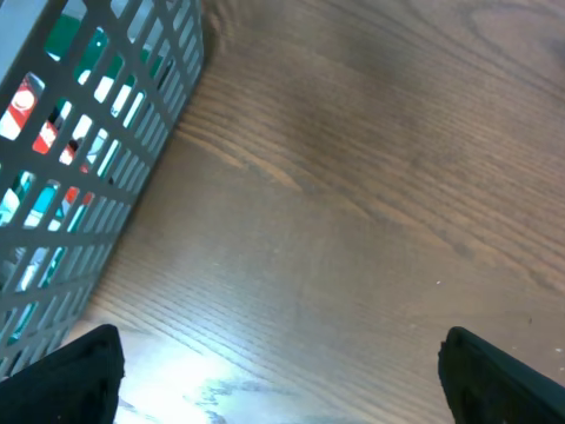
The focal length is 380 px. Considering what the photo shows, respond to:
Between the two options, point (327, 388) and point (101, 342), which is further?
point (327, 388)

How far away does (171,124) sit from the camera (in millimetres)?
334

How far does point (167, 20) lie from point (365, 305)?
0.962ft

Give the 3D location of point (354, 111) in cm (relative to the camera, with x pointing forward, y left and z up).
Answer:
(39.6, -7.5, 10.4)

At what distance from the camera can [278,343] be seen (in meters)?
0.366

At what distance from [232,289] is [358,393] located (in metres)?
0.156

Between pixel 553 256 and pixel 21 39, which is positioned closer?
pixel 21 39

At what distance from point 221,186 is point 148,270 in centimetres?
10.8

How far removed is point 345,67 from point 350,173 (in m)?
0.113

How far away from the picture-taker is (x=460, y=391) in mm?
86

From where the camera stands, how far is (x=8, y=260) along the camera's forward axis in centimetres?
18.9

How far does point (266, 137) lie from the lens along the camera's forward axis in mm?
389

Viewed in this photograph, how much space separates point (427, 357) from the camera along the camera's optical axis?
369 mm

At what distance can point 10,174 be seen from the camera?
0.504 ft

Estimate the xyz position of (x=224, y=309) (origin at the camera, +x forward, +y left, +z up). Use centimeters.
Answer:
(36.8, 5.6, -9.4)

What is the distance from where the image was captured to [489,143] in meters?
0.397

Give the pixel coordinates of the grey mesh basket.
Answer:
(77, 177)

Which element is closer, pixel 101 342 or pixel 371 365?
pixel 101 342
